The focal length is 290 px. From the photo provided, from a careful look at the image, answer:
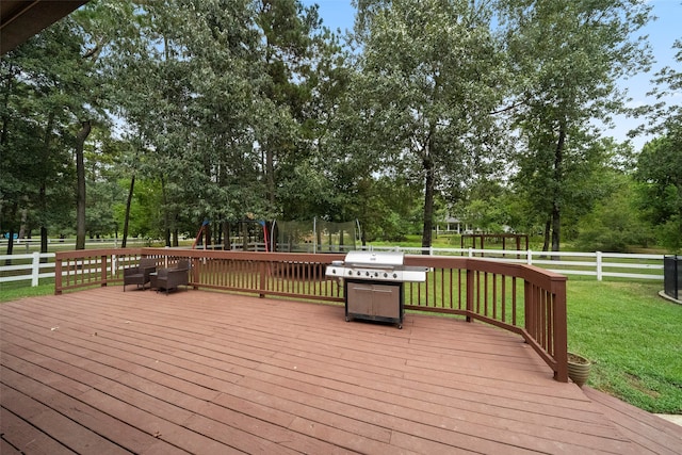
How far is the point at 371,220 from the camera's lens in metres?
15.2

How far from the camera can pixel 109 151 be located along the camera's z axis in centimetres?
1500

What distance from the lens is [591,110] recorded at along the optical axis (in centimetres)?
1209

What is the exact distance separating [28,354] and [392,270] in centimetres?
386

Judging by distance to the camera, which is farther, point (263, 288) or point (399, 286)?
point (263, 288)

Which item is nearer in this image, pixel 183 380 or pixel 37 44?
pixel 183 380

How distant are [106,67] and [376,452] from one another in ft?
44.6

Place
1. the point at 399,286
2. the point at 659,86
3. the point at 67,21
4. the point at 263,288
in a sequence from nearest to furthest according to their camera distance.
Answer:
the point at 399,286 < the point at 263,288 < the point at 659,86 < the point at 67,21

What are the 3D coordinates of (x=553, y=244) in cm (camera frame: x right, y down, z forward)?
(988, 79, 1347)

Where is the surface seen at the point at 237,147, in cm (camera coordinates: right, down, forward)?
(-364, -280, 1016)

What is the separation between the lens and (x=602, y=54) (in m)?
10.5

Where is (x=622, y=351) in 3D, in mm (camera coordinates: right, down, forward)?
(3281, 1439, 3373)

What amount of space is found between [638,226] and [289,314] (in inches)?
793

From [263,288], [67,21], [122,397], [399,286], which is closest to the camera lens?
[122,397]

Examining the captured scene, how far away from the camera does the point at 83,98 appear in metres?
10.1

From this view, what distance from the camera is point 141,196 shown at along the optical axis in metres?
18.7

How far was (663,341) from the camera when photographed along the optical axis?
367 centimetres

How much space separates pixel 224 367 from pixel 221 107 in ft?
29.0

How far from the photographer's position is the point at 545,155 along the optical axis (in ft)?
42.9

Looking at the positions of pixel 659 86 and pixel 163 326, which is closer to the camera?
pixel 163 326

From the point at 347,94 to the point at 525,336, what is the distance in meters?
9.46

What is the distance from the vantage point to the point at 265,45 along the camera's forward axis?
10547mm

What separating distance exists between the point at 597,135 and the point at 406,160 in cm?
946
